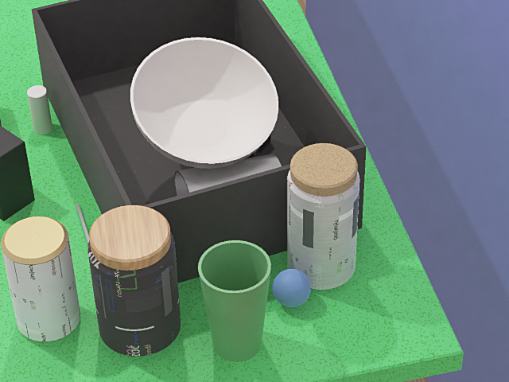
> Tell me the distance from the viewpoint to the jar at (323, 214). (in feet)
4.4 ft.
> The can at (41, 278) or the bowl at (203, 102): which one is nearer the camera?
The can.
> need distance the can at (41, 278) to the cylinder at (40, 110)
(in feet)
1.1 ft.
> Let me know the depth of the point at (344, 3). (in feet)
8.5 ft.
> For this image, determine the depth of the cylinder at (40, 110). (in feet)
5.2 ft.
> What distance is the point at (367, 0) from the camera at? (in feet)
8.0 ft.
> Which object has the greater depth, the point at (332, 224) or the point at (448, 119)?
The point at (448, 119).
